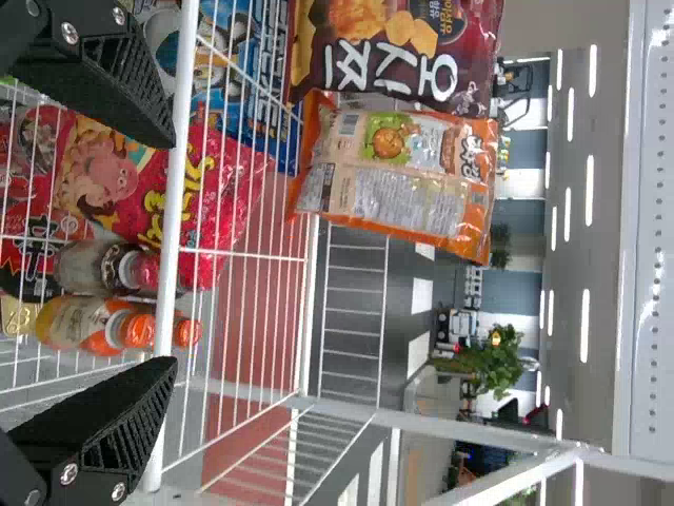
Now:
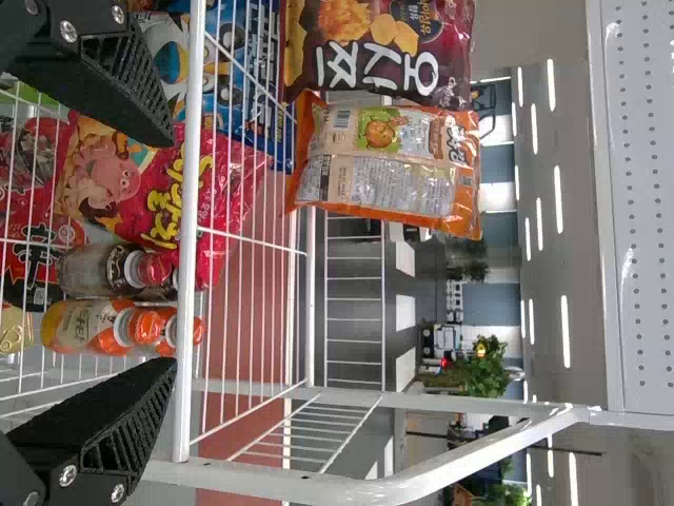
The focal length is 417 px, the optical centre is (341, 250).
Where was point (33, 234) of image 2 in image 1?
[34, 226]
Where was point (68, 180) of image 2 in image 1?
[66, 176]
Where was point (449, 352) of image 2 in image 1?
[463, 338]
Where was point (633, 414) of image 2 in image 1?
[640, 461]
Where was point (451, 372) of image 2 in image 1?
[464, 358]
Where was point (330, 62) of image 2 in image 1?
[339, 63]
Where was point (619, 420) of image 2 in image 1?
[624, 464]
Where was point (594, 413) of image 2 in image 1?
[597, 453]
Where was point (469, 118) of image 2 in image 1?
[487, 127]
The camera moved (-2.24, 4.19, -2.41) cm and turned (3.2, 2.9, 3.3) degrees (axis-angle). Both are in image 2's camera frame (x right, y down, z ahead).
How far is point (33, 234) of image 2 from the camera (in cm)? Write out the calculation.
In image 1: (34, 226)
Lens distortion: small
With the camera's turn undone = (34, 226) rotated by (-3.2, -2.9, -3.3) degrees = (0, 268)
Shift in y = 268 − 234 = 34 px
Pixels from centre = 268 − 250 = 18 px
Depth = (focal length × move down − pixels from centre × move ahead) ÷ shift = (417 × 4.19 − 18 × (-2.41)) ÷ 34 = (1747.23 − (-43.38)) ÷ 34 = 1790.61 ÷ 34 = 52.7 cm
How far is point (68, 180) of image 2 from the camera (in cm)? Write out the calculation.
In image 1: (66, 176)
Lens distortion: small
With the camera's turn undone = (66, 176) rotated by (-3.2, -2.9, -3.3) degrees = (34, 215)
Shift in y = 215 − 180 = 35 px
Pixels from centre = 215 − 250 = -35 px
Depth = (focal length × move down − pixels from centre × move ahead) ÷ shift = (417 × 4.19 − (-35) × (-2.41)) ÷ 35 = (1747.23 − 84.35) ÷ 35 = 1662.88 ÷ 35 = 47.5 cm
